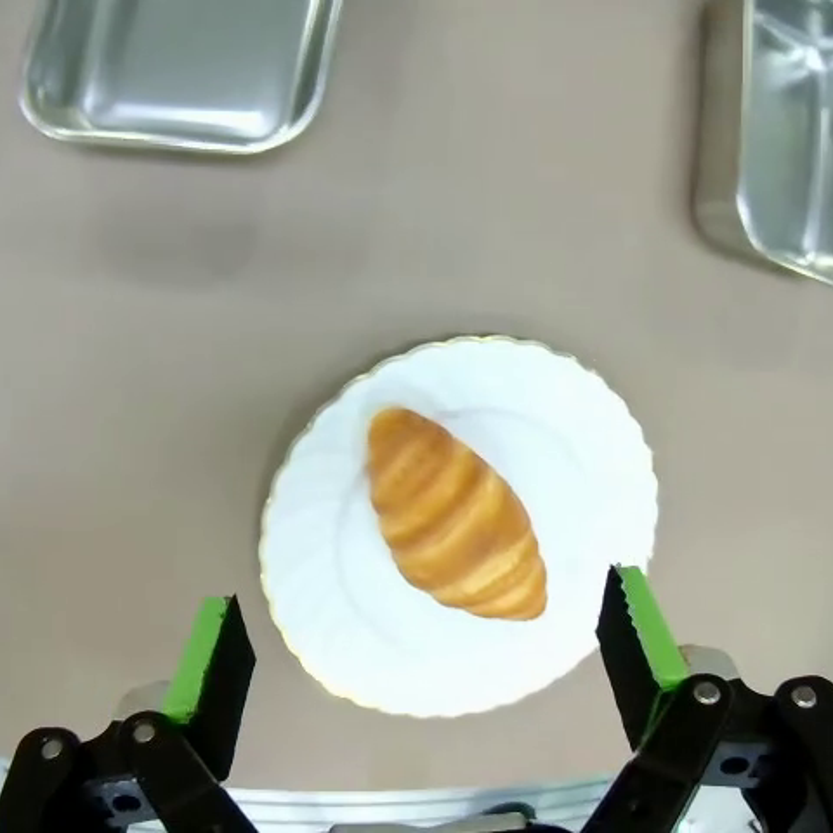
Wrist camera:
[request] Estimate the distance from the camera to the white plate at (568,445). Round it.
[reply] ~0.33 m
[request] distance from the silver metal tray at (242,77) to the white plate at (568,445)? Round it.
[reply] ~0.25 m
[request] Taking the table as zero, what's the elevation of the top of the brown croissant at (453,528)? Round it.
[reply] ~0.05 m
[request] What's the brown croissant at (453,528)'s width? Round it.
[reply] ~0.07 m
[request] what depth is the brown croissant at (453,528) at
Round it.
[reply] ~0.29 m
